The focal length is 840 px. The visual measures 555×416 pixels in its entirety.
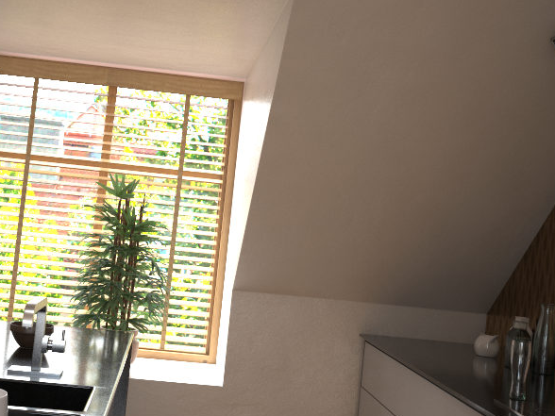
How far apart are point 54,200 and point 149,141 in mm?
623

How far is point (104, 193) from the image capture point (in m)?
4.61

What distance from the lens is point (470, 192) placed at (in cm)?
351

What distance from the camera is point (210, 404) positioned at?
401 cm

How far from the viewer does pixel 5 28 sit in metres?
3.80

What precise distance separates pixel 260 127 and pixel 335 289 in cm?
100

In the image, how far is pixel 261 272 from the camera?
154 inches

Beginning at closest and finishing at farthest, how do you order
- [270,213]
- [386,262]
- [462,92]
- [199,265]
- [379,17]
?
[379,17] → [462,92] → [270,213] → [386,262] → [199,265]

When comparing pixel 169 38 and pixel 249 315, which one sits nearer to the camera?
pixel 169 38

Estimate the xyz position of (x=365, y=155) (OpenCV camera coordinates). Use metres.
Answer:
(0.35, -0.21, 3.33)

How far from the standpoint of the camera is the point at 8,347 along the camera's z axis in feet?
8.87

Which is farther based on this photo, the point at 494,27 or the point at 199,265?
the point at 199,265

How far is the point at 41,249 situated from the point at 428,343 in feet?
7.00

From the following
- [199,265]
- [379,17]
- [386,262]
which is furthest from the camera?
[199,265]

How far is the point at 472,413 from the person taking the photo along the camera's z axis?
8.65 feet

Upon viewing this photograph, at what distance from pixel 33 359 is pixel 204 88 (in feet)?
8.13

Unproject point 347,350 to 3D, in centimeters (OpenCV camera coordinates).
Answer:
(34, 69, 410)

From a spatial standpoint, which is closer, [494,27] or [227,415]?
[494,27]

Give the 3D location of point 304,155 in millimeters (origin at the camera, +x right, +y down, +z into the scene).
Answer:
(106, -210, 3328)

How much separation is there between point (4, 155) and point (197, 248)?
1191 mm

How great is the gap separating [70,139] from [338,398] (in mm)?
1963

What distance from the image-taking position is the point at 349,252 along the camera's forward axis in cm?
381

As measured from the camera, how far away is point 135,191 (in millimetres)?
4511
